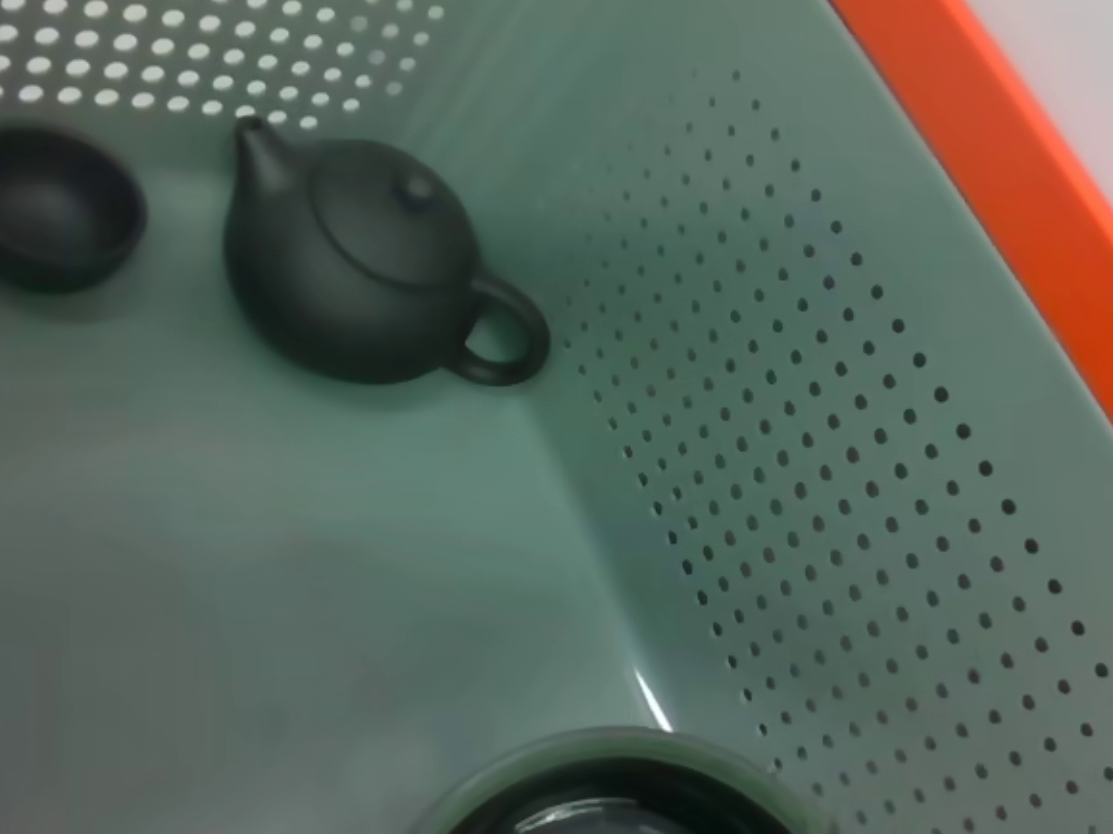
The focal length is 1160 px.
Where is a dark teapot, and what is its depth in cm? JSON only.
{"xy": [356, 268], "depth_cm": 32.8}
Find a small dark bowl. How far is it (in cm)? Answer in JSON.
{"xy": [47, 210], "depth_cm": 31.6}
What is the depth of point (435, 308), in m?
0.347
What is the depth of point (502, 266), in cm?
39.1
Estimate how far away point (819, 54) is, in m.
0.293
